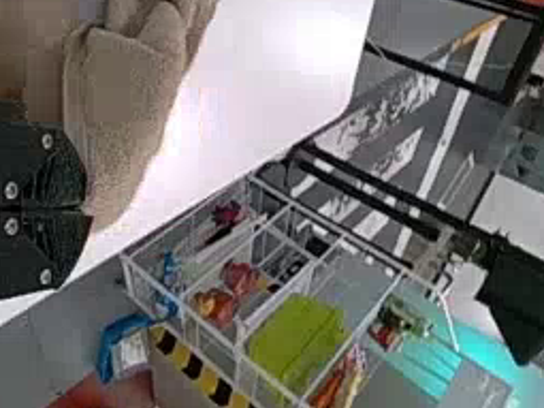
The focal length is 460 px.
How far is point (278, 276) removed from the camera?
2641mm

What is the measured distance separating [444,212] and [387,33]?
1.34m

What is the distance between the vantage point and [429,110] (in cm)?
456.6

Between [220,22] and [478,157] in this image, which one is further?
[478,157]

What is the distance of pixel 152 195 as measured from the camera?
568 mm

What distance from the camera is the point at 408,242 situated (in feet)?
23.50

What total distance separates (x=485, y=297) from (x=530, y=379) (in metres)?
0.82

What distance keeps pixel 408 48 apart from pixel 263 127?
2.90 meters

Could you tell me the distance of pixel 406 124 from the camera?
13.873 ft

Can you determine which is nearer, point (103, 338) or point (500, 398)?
point (500, 398)

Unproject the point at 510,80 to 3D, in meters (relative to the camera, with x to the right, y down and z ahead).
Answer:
(0.843, -0.438, 1.677)

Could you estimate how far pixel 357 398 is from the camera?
2.20 m

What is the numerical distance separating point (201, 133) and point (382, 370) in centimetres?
206.0

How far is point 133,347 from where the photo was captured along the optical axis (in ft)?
6.82

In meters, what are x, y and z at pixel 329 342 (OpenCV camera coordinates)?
(0.210, 0.512, 1.718)

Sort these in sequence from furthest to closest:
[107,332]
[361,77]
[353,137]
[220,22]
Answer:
[353,137] > [361,77] > [107,332] > [220,22]

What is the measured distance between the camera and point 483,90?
1.81 metres

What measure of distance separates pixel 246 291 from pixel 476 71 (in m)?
4.44

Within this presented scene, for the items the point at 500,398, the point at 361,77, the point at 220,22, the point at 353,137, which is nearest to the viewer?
the point at 220,22

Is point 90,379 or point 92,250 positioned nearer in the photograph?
point 92,250

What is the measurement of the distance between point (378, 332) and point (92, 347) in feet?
4.03

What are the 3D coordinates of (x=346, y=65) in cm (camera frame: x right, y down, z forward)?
(12.9, -24.3, 81.9)

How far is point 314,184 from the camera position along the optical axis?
3158mm
